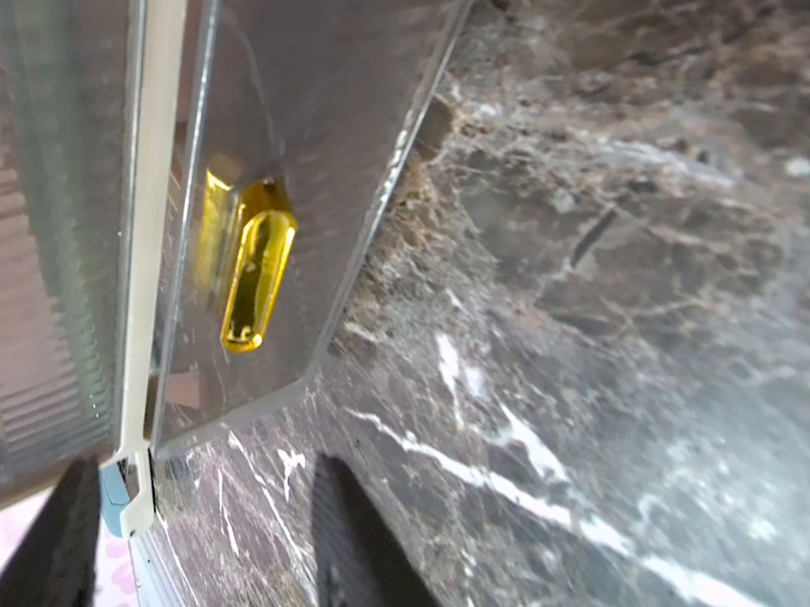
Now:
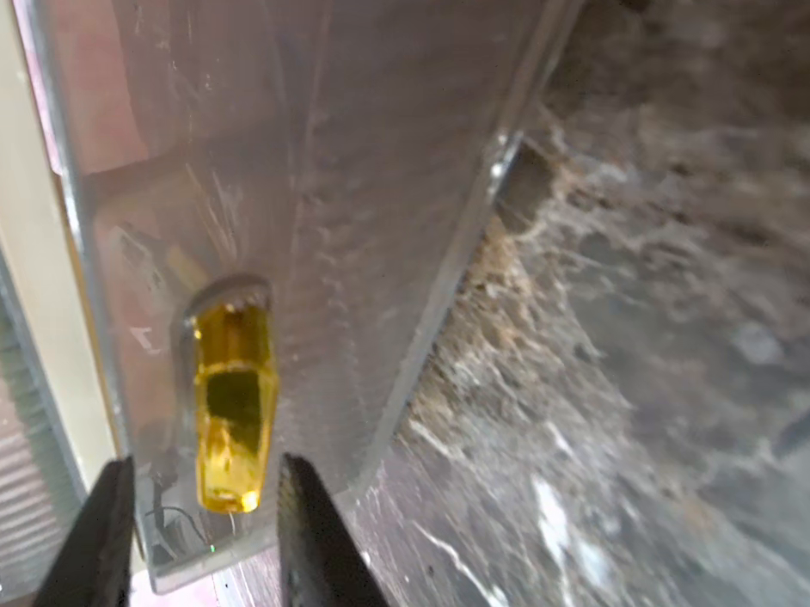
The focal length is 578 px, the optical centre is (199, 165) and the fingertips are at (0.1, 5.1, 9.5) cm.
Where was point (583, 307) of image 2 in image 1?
[469, 201]
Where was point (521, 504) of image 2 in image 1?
[427, 357]
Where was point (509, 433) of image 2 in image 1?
[420, 306]
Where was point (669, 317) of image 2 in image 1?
[518, 195]
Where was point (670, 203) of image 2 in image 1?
[519, 124]
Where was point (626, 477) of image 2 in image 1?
[494, 310]
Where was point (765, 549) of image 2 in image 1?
[568, 326]
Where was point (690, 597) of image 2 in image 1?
[530, 377]
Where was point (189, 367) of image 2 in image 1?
[233, 228]
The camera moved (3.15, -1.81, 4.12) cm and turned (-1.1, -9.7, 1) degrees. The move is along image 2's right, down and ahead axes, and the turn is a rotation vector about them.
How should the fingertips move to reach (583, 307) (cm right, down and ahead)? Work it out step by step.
Match in image 1: (469, 201)
Lens distortion: small
With the camera's turn undone = (469, 201) rotated by (1.1, 9.7, -1) degrees = (600, 187)
Shift in y = 187 - 307 = -120 px
Pixels from centre = 187 - 165 = 22 px
Depth = (focal length · move down - pixels from centre · move ahead) / shift = (578 · (-1.81) - 22 · 4.12) / (-120) = (-1046.18 - 90.64) / (-120) = -1136.82 / (-120) = 9.5 cm
Right of the camera = (x - centre x) · depth / focal length = (583 - 199) · 9.5 / 578 = 6.3 cm
Down from the camera = (y - centre y) · depth / focal length = (307 - 165) · 9.5 / 578 = 2.3 cm
Offset = (right, down, depth) - fingertips = (6.3, 2.3, 9.5) - (0.1, 5.1, 9.5) = (6.2, -2.8, 0.0) cm
Between the fingers? no
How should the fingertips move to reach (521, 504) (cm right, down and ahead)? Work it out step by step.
Match in image 1: (427, 357)
Lens distortion: small
With the camera's turn undone = (427, 357) rotated by (1.1, 9.7, -1) degrees = (551, 356)
Shift in y = 356 - 504 = -148 px
Pixels from centre = 356 - 165 = 191 px
Depth = (focal length · move down - pixels from centre · move ahead) / shift = (578 · (-1.81) - 191 · 4.12) / (-148) = (-1046.18 - 786.92) / (-148) = -1833.1 / (-148) = 12.4 cm
Right of the camera ≈ 6.9 cm
Down from the camera ≈ 6.8 cm
Offset = (right, down, depth) - fingertips = (6.9, 6.8, 12.4) - (0.1, 5.1, 9.5) = (6.8, 1.7, 2.9) cm
Between the fingers? no
